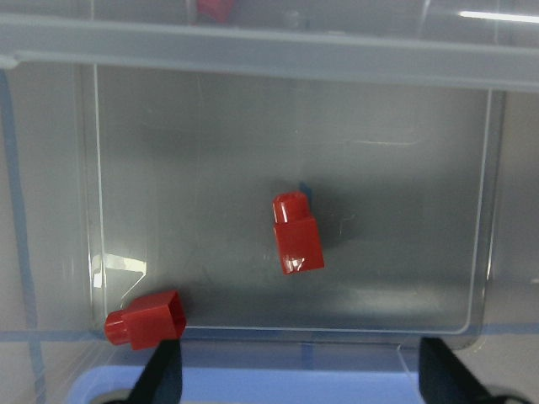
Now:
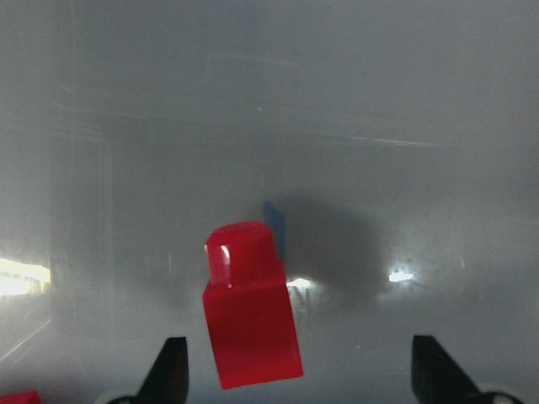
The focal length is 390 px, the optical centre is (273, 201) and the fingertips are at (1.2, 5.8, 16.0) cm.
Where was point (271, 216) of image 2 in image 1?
[304, 189]
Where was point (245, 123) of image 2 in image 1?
[288, 139]
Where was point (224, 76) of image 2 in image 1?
[277, 114]
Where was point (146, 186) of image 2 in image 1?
[234, 175]
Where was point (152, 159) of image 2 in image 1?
[237, 160]
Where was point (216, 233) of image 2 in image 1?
[278, 196]
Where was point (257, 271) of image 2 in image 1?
[300, 214]
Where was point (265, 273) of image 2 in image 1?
[304, 216]
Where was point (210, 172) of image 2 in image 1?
[269, 166]
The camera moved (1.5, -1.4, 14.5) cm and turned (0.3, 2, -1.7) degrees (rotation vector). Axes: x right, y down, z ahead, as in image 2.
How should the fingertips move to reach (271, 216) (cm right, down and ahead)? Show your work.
In image 1: (304, 189)
Lens distortion: small
Corrected for the turn = (304, 189) rotated by (-0.3, -2, 1.7) degrees = (291, 192)
Shift in y = 192 - 216 = -24 px
Pixels from centre = 192 - 201 = -9 px
Depth = (focal length * move down - pixels from centre * move ahead) / shift = (390 * (-1.4) - (-9) * 14.5) / (-24) = (-546 - (-130.5)) / (-24) = -415.5 / (-24) = 17.3 cm
Right of the camera = (x - centre x) * depth / focal length = (271 - 273) * 17.3 / 390 = -0.1 cm
Down from the camera = (y - centre y) * depth / focal length = (216 - 201) * 17.3 / 390 = 0.7 cm
From the fingertips = (right, down, depth) - fingertips = (-0.1, 0.7, 17.3) - (1.2, 5.8, 16.0) = (-1.3, -5.1, 1.3) cm
Between the fingers? no
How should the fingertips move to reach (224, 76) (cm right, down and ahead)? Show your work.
In image 1: (277, 114)
Lens distortion: small
Corrected for the turn = (277, 114) rotated by (-0.3, -2, 1.7) degrees = (266, 116)
Shift in x = 266 - 224 = 42 px
Pixels from centre = 266 - 273 = -7 px
Depth = (focal length * move right - pixels from centre * move ahead) / shift = (390 * 1.5 - (-7) * 14.5) / 42 = (585 - (-101.5)) / 42 = 686.5 / 42 = 16.3 cm
Right of the camera = (x - centre x) * depth / focal length = (224 - 273) * 16.3 / 390 = -2.0 cm
Down from the camera = (y - centre y) * depth / focal length = (76 - 201) * 16.3 / 390 = -5.2 cm
From the fingertips = (right, down, depth) - fingertips = (-2.0, -5.2, 16.3) - (1.2, 5.8, 16.0) = (-3.2, -11.0, 0.3) cm
Between the fingers? no
